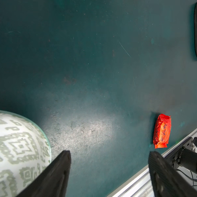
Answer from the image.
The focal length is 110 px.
Operator: Check which of the point at (119,165) and the point at (33,97) is farther from the camera. Reply in plain English.
Robot: Probably the point at (119,165).
Operator: Where along the depth axis is the point at (15,109), counting from the camera? Measure in centimetres. Reply in plain English.
Robot: About 17.2 centimetres.
Operator: Which object has the greater depth, the point at (77,181) or the point at (8,84)? Reply in plain English.
Robot: That would be the point at (77,181).
Operator: Which is at less depth: the point at (57,30) or the point at (5,123)? Reply in plain English.
Robot: The point at (5,123) is the nearer one.
Operator: Determine the distance from the point at (15,109) to the point at (8,84). Measure in centimetres. Reply in plain English.
Robot: That's roughly 3.4 centimetres.
